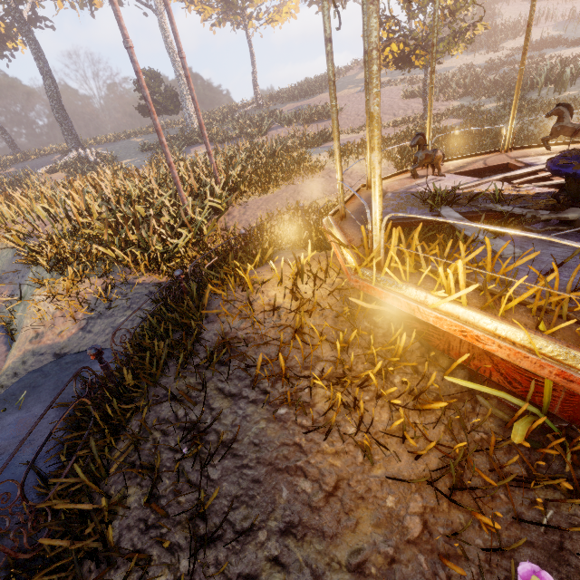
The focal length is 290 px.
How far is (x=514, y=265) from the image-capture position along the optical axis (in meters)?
2.54

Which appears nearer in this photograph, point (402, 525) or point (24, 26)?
point (402, 525)

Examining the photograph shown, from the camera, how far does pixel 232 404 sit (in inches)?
122

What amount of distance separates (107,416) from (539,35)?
42496 mm

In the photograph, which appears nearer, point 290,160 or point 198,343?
point 198,343

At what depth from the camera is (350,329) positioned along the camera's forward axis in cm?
351

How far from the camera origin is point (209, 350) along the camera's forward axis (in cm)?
363

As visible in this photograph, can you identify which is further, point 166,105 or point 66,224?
point 166,105

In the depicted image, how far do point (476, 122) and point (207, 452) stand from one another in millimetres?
16534

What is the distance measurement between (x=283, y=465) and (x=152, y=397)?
172 centimetres

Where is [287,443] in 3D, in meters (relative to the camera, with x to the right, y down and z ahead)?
(-0.02, 1.44, 2.73)

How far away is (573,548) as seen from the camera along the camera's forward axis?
73.5 inches

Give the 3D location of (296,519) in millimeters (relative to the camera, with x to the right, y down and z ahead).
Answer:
(52, 1751, 2211)

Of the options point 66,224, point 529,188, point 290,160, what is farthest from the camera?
point 290,160

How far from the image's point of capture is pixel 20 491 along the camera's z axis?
7.96 feet

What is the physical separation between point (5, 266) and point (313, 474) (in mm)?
12226

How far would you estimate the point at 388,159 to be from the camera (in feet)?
36.0

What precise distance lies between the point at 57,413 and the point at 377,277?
5396 millimetres

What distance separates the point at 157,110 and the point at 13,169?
2016cm

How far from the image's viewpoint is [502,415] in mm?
2486

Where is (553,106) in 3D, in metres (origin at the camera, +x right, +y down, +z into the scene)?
(11.83, -8.25, 13.03)

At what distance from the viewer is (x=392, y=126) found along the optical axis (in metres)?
18.6

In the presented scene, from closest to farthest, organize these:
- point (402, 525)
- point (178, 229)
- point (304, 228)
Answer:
point (402, 525) < point (178, 229) < point (304, 228)
